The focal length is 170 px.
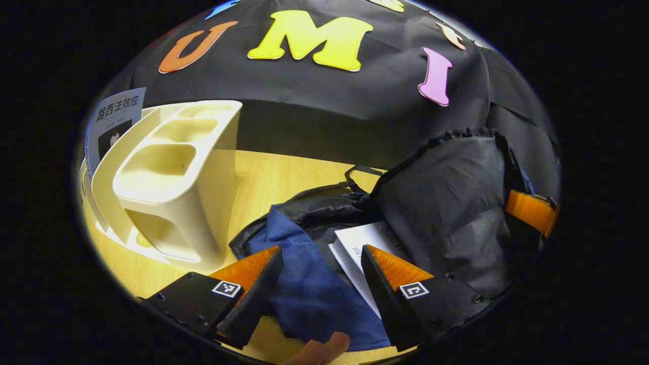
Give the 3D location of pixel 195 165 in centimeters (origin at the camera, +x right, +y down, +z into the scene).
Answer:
(-10.8, -1.9, 10.3)

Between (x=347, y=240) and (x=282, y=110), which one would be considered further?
(x=282, y=110)

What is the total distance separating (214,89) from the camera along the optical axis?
11.83 inches

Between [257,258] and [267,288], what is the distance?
32 mm

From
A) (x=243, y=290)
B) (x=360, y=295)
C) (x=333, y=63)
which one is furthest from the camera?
(x=333, y=63)

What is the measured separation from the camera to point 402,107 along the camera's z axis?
0.41 meters

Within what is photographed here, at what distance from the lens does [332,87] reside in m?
0.38

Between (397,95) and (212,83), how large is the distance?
0.56m

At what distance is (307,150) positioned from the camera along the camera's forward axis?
48.2 centimetres

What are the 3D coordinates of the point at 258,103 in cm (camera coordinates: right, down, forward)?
(-18.1, -25.5, 36.3)

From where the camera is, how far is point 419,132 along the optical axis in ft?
1.49

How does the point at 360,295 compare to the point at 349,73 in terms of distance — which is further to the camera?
the point at 349,73

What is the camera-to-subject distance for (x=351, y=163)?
1.768 ft

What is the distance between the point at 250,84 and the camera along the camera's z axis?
1.070ft

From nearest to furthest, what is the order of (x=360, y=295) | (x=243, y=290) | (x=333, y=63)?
(x=243, y=290) < (x=360, y=295) < (x=333, y=63)

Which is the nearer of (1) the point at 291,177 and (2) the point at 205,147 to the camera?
(2) the point at 205,147

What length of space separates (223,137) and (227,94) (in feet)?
1.04

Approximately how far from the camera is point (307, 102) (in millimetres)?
391

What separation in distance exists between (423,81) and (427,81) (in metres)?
0.01

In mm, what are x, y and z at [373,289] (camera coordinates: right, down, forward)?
(37, 87, 90)

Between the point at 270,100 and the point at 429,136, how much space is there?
53.4 cm

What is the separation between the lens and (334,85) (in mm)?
374

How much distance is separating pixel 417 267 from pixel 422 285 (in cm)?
3.3
